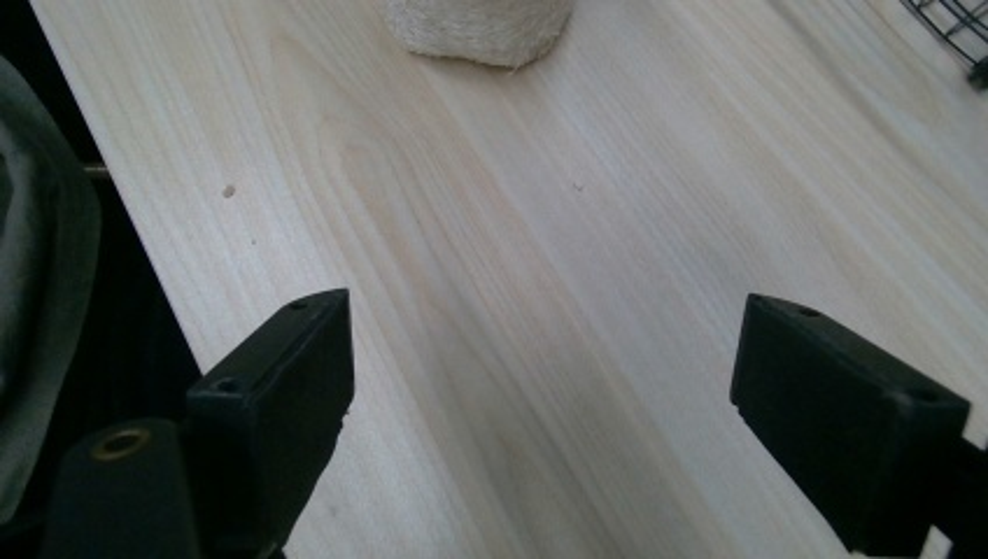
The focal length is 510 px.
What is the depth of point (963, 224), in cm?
15.3
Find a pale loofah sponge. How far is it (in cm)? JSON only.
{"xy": [492, 31], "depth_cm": 15.2}
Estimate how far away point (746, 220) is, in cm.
15.5
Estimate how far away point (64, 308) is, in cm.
23.8
